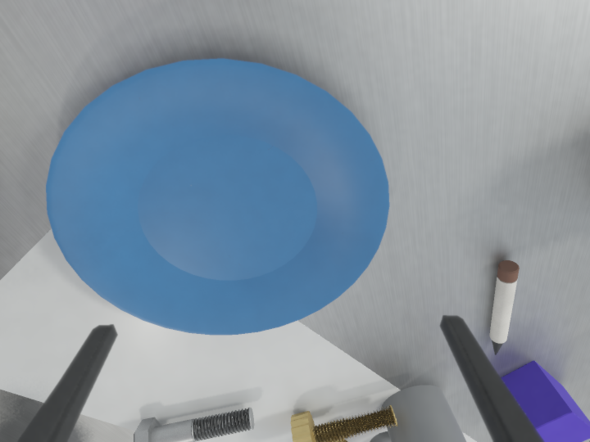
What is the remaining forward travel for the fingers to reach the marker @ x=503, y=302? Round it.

14cm

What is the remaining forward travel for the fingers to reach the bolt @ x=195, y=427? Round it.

11cm

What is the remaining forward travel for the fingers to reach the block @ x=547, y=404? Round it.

13cm

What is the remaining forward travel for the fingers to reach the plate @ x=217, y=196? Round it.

12cm

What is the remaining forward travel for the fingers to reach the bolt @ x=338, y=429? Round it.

12cm

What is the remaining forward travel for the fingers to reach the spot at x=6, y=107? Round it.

11cm

